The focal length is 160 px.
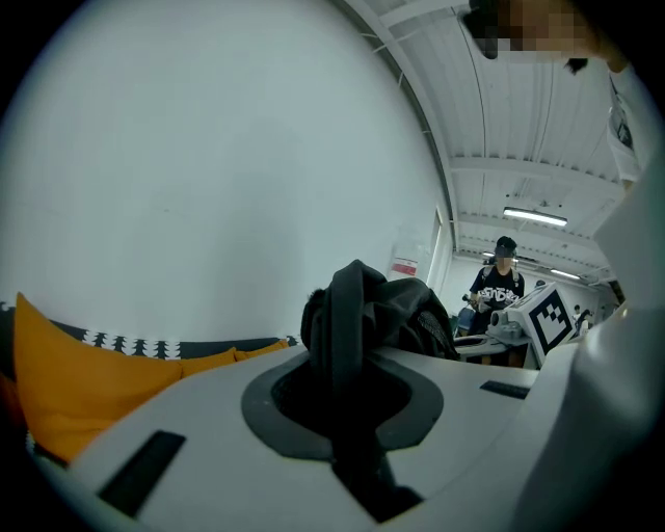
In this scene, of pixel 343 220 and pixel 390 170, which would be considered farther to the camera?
pixel 390 170

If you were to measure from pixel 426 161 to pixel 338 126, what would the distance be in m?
1.399

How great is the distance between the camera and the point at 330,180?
61.2 cm

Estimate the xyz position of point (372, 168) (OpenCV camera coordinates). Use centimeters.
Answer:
(21.8, -53.6, 77.7)

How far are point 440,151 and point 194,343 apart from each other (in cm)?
244.6

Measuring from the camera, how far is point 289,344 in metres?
0.551

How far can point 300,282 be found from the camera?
61.0 centimetres

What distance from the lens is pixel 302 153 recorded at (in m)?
0.498

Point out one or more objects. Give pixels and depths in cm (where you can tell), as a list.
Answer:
- ceiling light [535, 216]
- person [503, 286]
- red-and-white sign [407, 264]: 95.2 cm

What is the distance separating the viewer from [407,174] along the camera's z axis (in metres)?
1.089

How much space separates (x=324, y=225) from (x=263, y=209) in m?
0.261

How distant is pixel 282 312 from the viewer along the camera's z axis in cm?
57.3

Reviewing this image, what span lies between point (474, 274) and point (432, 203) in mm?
4159

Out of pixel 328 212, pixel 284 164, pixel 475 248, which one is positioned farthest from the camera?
pixel 475 248

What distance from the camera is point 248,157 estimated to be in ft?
1.260

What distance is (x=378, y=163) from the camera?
2.651 ft

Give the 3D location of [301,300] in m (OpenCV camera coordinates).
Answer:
(-0.129, 0.147, 0.629)

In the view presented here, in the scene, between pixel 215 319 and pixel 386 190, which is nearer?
pixel 215 319
